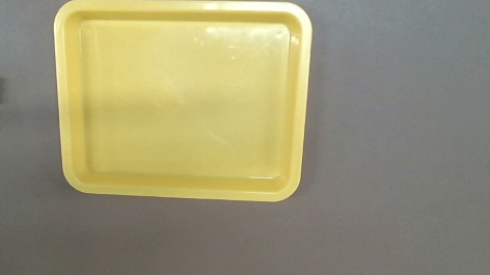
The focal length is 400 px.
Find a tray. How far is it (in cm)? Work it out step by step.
Location: (183, 92)
Opposite edges: (58, 97), (305, 102)
Size in the image = sqrt((305 - 58)**2 + (102 - 97)**2) = 247 px
Physical size ~ 33.0 cm
Depth = focal length * physical size / size in the image = 400 * 33.0 / 247 = 53.4 cm
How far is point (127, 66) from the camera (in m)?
0.554
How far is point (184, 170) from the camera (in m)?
0.583
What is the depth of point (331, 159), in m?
0.561
